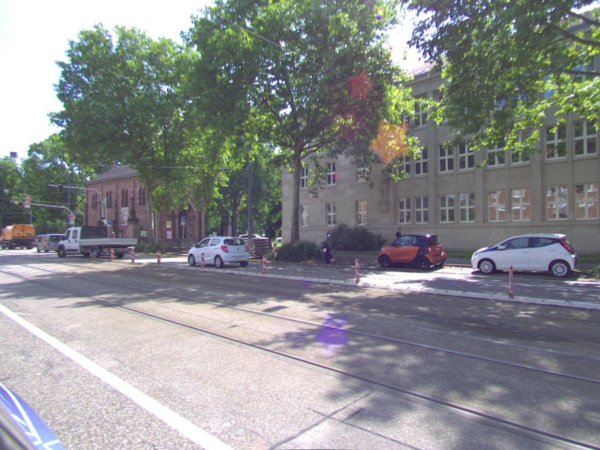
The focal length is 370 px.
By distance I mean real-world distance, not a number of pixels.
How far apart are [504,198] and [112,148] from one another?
30.4 meters

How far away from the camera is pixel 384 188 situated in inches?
1118

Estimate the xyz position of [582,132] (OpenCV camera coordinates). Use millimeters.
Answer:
(15886, -5044, 20279)

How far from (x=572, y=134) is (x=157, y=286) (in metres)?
22.8

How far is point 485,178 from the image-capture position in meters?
23.7

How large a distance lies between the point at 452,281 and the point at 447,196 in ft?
51.9

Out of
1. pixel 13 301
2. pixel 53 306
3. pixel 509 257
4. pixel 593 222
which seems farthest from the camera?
pixel 593 222

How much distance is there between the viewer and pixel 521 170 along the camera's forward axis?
22329 millimetres

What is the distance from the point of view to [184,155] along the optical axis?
39.9 m

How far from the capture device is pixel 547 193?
21.5 meters

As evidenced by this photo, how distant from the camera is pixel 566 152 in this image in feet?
68.2

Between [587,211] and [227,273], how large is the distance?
1978cm

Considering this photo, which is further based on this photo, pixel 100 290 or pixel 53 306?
pixel 100 290

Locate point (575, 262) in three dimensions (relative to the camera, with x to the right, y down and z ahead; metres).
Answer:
(9.18, 1.21, 12.03)

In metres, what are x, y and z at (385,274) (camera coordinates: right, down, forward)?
(3.38, 1.88, 14.56)

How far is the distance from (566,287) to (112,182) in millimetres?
60319

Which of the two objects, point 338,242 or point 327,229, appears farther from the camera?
point 327,229

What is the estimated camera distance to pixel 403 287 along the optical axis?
9.60 metres

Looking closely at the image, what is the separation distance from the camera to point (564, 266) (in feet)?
39.8

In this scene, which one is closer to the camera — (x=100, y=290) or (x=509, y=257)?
(x=100, y=290)

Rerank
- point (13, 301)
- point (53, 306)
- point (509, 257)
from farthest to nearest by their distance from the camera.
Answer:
1. point (509, 257)
2. point (13, 301)
3. point (53, 306)

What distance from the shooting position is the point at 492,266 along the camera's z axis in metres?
13.6

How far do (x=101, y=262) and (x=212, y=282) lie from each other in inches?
605
